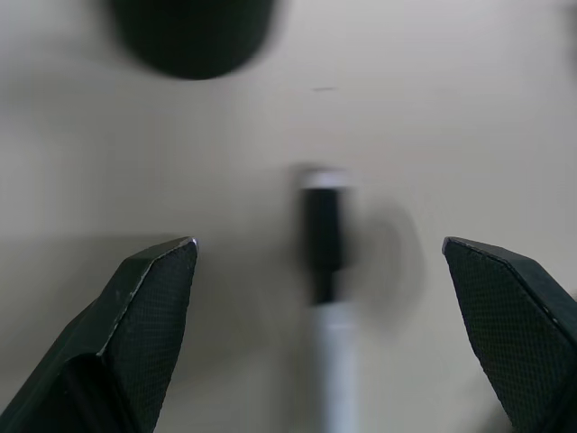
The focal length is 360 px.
**Question:** What's the length of the vector from point (373, 247) to the shorter marker @ (323, 271) in cm? Just the number.
**Answer:** 1.8

**Question:** please estimate depth for the shorter marker @ (323, 271)
I need it in cm. Just the number.
**Answer:** 10.5

**Question:** Which of point (391, 257) and point (528, 268) is at the greater distance from the camera?
**Answer:** point (391, 257)

**Question:** the depth at point (373, 247) in cm? Just the number.
**Answer:** 10.9

**Question:** Camera-to-point (131, 336) range in cm? Just the number.
**Answer:** 6.2

**Question:** Depth to point (364, 233), please. I need it in cm. Just the number.
**Answer:** 11.0

**Question:** So how far away from us is point (411, 213) in this picture in cm? Just the number.
**Answer:** 11.5

**Question:** Does point (211, 170) lie beyond 5 cm of the camera?
**Answer:** yes

